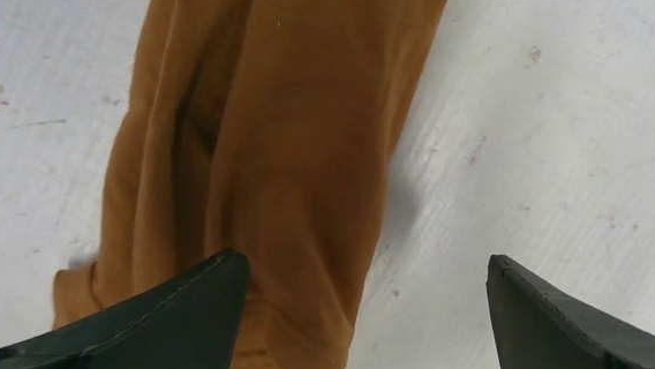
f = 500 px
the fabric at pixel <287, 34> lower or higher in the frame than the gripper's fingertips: higher
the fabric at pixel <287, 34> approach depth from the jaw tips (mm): 50
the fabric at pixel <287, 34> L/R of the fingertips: left
